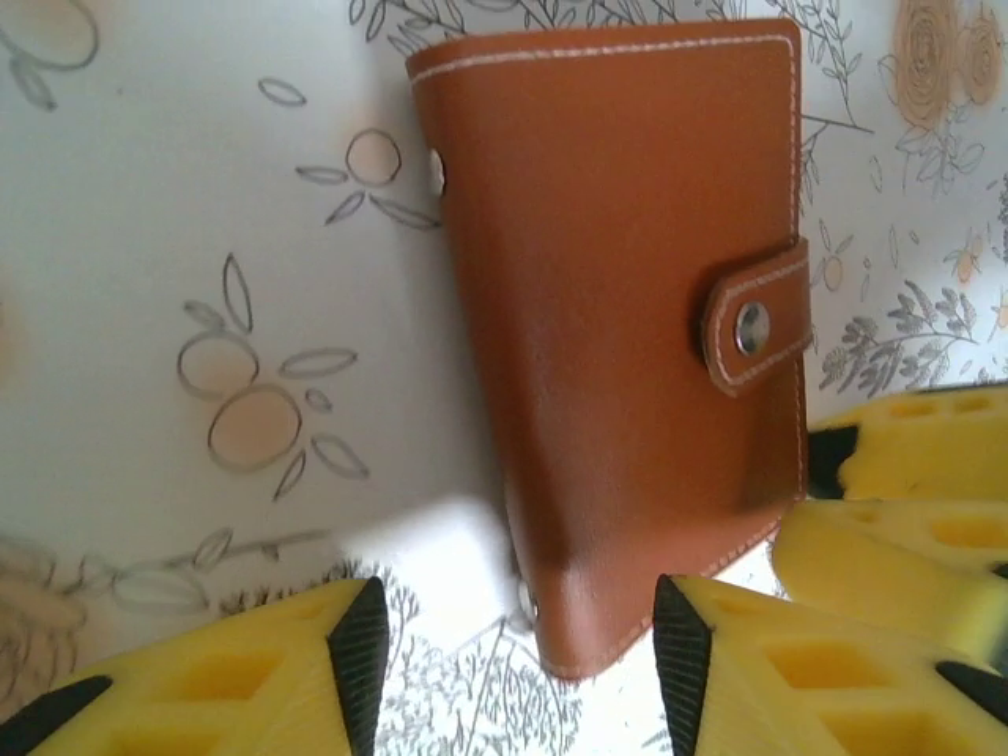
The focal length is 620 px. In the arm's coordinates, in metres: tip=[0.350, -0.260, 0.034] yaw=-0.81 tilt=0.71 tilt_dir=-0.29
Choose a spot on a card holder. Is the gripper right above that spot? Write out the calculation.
Card holder: at (615, 314)
Going straight down, the gripper lands at: (460, 565)
Error right in the picture ≈ 0.019 m
Error up in the picture ≈ 0.043 m
Picture right, in the arm's axes = (cos(yaw), sin(yaw)) = (cos(-0.81), sin(-0.81)) = (0.689, -0.724)
Picture up, in the arm's axes = (-sin(yaw), cos(yaw)) = (0.724, 0.689)
Move = error right × picture right + error up × picture up = 0.019 × (0.689, -0.724) + 0.043 × (0.724, 0.689) = (0.044, 0.016) m
Goal = tip + move = (0.350, -0.260) + (0.044, 0.016) = (0.394, -0.244) m
Length of the move = √(0.044² + 0.016²) = 0.047 m
Lined up (within 0.02 m)? 0.047 ≥ 0.02, so no
